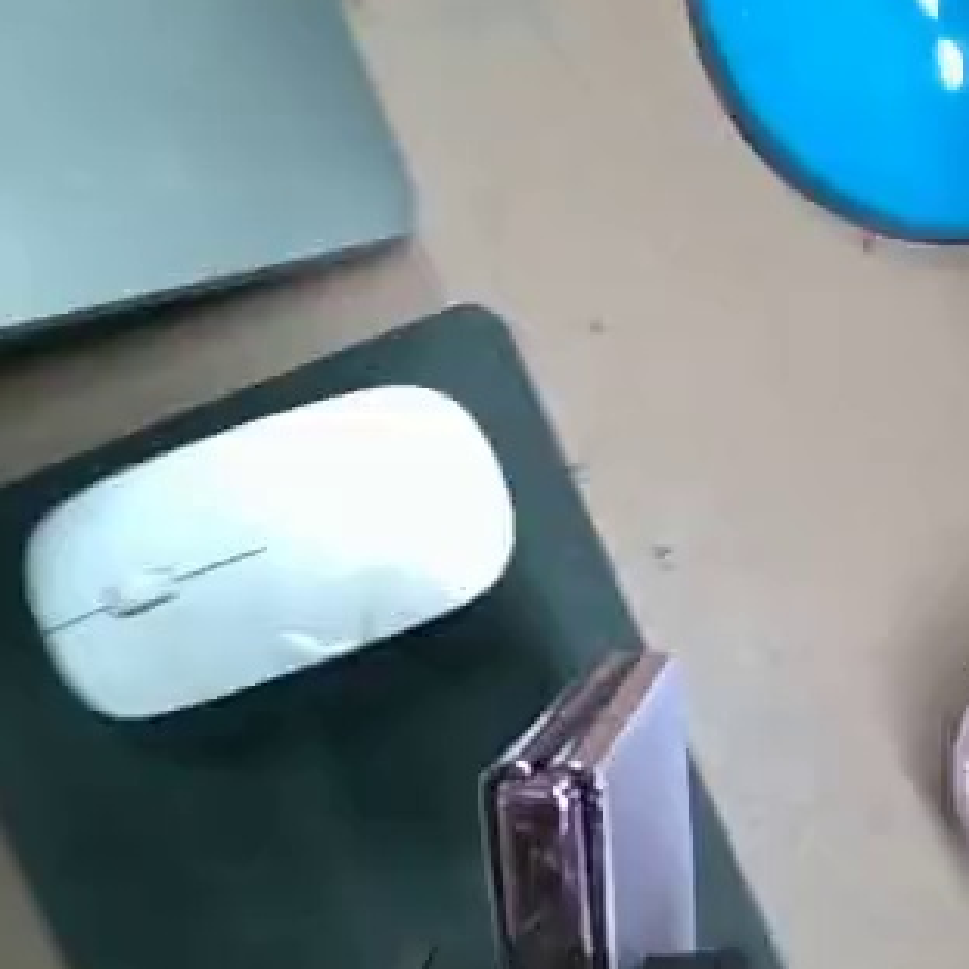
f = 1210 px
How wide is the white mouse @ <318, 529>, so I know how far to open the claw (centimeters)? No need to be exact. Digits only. 6
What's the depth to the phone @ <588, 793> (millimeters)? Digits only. 129
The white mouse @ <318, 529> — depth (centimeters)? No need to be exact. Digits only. 28
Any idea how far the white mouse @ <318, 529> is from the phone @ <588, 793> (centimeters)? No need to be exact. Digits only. 17
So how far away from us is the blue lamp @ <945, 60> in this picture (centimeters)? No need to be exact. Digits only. 31
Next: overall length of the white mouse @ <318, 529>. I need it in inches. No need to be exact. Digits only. 4
